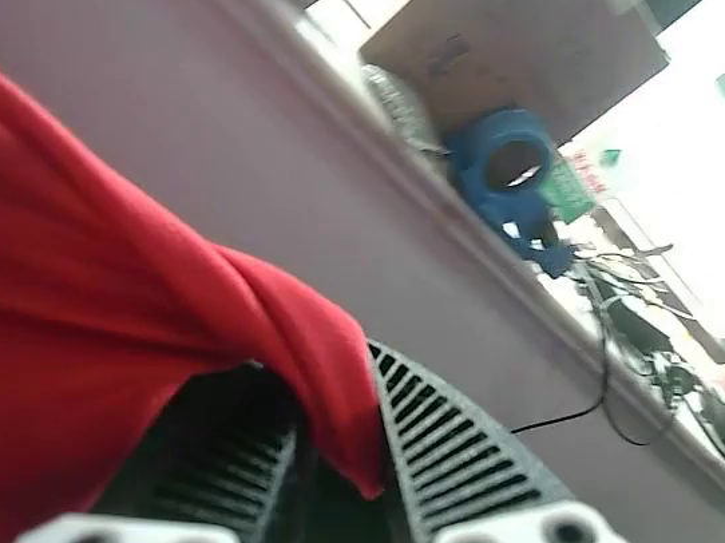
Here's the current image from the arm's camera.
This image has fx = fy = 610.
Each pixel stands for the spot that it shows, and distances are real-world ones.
What distance is there between point (401,421) and point (292,348)?
~25 mm
Distance from camera to point (292,348): does it exceed 300 mm? (yes/no)
No
Could you estimate how far point (423,470) is from the camera?
~93 mm
Relative to the camera, is point (102,66) nearer than point (401,421)? (yes/no)
No
